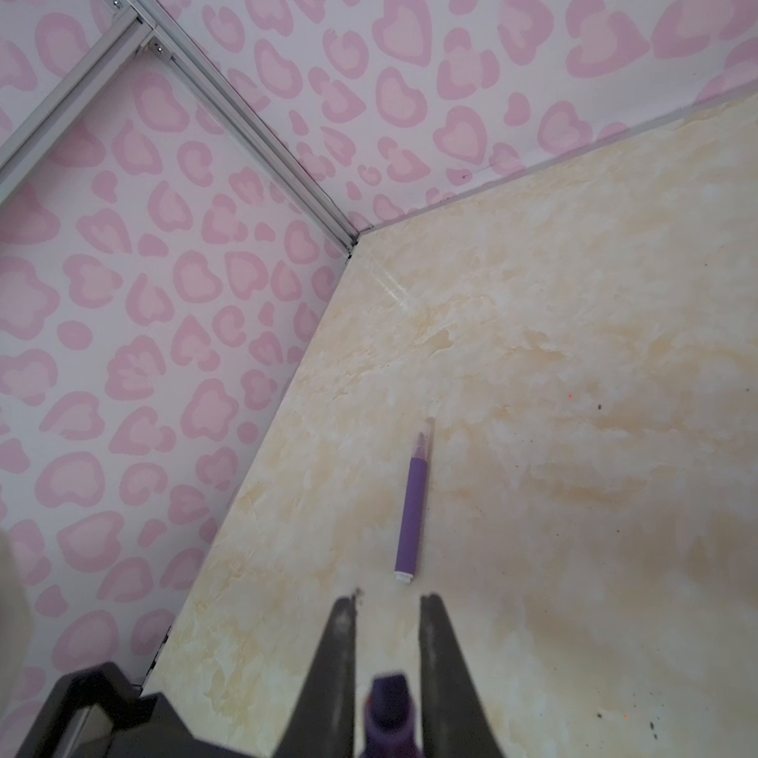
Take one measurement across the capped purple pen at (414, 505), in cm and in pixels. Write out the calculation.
Actual size ≈ 14.0 cm
Opposite edges: (405, 580), (426, 419)
Apparent size = √((426 - 405)² + (580 - 419)²) = 162 px
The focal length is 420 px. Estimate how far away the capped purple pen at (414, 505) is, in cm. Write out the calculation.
Depth = focal length · actual size / apparent size = 420 · 14.0 / 162 = 36.3 cm
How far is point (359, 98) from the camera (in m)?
0.560
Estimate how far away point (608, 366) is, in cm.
32.3
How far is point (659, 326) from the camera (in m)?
0.313
